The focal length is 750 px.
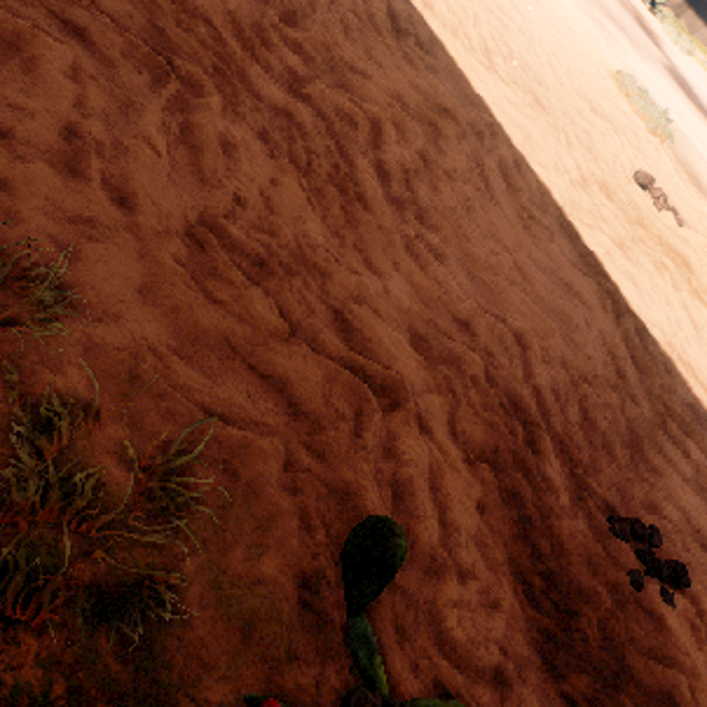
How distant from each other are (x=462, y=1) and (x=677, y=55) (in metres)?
9.98

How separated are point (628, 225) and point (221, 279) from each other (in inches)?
178

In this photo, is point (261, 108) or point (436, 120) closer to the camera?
point (261, 108)

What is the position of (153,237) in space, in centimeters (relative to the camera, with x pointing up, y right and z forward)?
(35, -57, 215)

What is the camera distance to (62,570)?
1509 millimetres

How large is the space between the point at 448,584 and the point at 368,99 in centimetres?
277

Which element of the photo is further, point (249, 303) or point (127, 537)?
point (249, 303)

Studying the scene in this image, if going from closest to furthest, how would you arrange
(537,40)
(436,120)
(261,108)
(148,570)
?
(148,570) → (261,108) → (436,120) → (537,40)

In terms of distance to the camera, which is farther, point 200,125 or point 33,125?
point 200,125

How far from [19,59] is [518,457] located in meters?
2.25

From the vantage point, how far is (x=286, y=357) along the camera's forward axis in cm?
226

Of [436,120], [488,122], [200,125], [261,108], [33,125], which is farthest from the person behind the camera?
[488,122]

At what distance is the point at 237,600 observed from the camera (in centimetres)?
177

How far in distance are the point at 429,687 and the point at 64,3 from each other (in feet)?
7.84

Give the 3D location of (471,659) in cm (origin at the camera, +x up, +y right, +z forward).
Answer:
(-80, 33, 218)

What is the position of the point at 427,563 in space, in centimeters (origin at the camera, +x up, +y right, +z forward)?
(-58, 22, 228)

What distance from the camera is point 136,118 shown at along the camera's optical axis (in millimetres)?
2365

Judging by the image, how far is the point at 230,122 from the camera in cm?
287

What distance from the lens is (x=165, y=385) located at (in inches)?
75.3

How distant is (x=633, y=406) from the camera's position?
4169mm

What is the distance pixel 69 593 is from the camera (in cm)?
152

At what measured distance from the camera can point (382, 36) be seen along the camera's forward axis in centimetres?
469

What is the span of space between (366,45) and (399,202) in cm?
142
